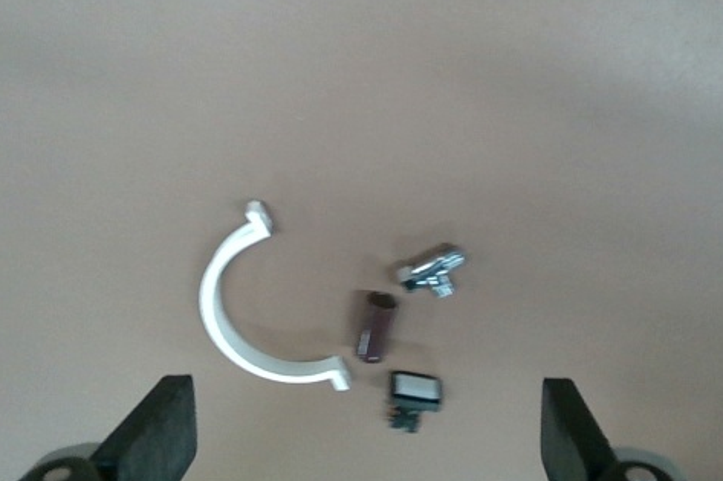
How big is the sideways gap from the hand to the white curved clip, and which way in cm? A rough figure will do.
left 10 centimetres
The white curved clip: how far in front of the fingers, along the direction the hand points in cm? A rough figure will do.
roughly 38 centimetres
